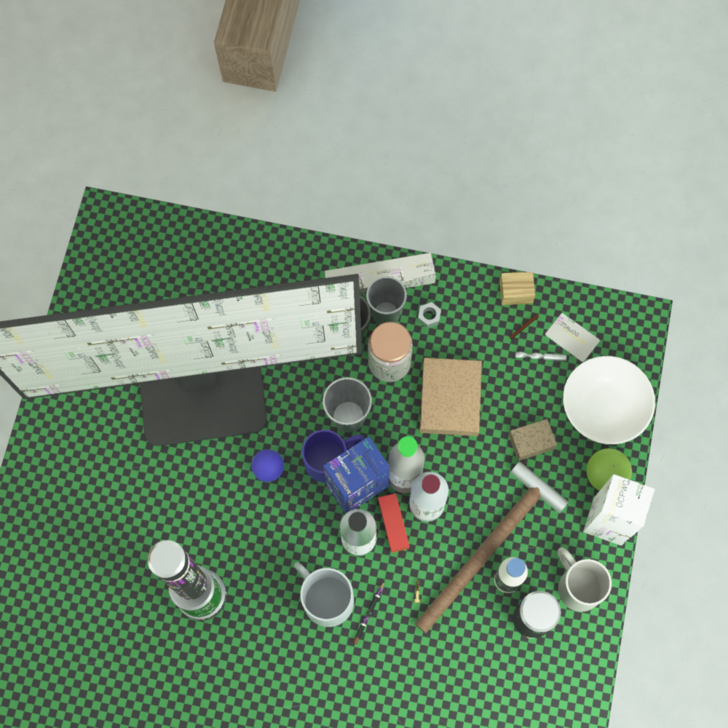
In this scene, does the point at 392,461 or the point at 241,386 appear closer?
the point at 392,461

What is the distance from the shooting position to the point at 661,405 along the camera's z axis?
317.8 cm

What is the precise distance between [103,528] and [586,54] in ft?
6.451

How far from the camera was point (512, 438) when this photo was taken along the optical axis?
2.260 m

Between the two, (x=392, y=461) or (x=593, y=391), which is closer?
(x=392, y=461)

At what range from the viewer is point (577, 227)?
3.320 metres

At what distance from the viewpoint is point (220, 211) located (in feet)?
10.966

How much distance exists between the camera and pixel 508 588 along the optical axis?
2155 millimetres

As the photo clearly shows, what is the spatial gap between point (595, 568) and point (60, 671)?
922mm

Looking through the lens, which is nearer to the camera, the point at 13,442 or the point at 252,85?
the point at 13,442

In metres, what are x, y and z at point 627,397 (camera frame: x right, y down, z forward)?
(0.474, 0.059, 2.305)

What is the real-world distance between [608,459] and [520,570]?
0.892 feet

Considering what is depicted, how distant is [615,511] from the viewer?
80.84 inches

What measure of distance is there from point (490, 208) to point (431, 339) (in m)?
1.075

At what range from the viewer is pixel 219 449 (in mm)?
2289

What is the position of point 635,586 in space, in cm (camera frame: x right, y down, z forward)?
(64.3, 52.8, 304.6)

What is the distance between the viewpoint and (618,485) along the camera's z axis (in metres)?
2.066
